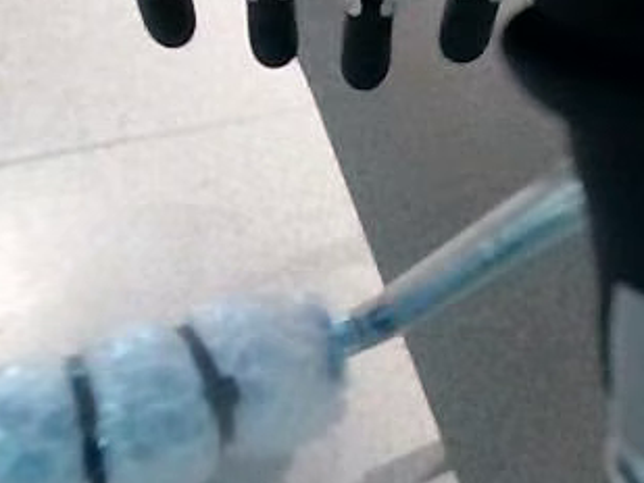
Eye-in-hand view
### I want to know how far the spot at pixel (407, 471) is from the spot at pixel (98, 130). In cm, please.
35.9cm

### Am I right that the spot at pixel (194, 409) is closer to the camera than the spot at pixel (407, 471), or not?
Yes

### Pick the nearer of the spot at pixel (271, 246) and the spot at pixel (588, 84).
The spot at pixel (588, 84)

### I'd like to know the distance between the spot at pixel (78, 217) and the spot at pixel (465, 382). In cm, please.
33.1cm

### Taking depth into account, what's the distance between the spot at pixel (588, 84) and the spot at pixel (194, 409) (cm)?
18.9cm

### What distance separates the spot at pixel (465, 382) from the camera (cm)?
52.9cm

